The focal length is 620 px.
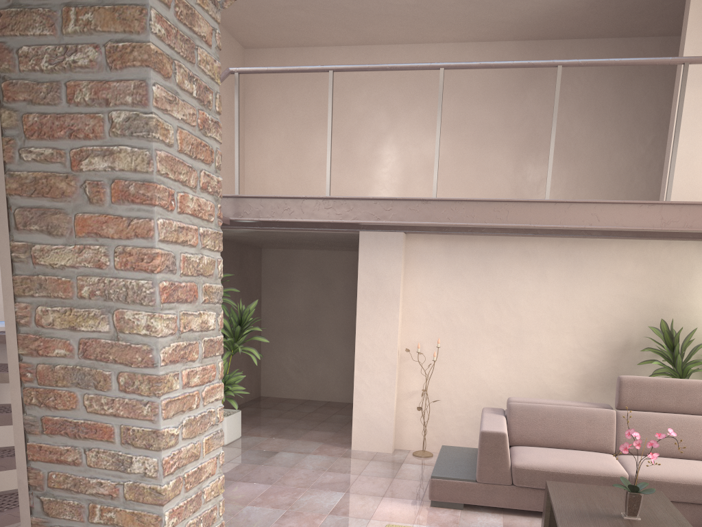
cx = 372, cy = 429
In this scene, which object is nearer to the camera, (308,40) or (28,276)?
(28,276)

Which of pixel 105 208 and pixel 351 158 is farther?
pixel 351 158

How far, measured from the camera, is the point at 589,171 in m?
6.94

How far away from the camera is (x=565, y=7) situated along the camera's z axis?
601cm

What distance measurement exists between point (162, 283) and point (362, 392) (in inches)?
169

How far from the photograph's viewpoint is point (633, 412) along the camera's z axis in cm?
469

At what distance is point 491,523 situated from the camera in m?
4.19

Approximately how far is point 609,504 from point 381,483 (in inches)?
74.9

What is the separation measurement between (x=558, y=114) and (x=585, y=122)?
1.02 feet

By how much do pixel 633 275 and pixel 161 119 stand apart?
4.80 meters

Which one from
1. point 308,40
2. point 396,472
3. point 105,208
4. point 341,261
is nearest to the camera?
point 105,208

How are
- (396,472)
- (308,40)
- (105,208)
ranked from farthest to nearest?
(308,40), (396,472), (105,208)

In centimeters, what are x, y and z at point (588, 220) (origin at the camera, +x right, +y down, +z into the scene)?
(165, -159, 473)

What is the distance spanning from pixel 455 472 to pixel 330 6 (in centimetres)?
494

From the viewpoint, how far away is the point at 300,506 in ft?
14.3

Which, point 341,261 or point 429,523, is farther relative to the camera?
point 341,261

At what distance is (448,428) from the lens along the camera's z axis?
5972 mm

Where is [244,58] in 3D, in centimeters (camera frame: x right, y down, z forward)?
(-152, -441, 739)

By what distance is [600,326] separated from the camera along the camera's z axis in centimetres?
553

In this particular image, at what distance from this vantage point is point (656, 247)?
209 inches

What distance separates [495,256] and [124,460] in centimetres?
458

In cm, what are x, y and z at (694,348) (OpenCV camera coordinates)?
(265, -67, 511)

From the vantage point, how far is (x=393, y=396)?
5.82 m
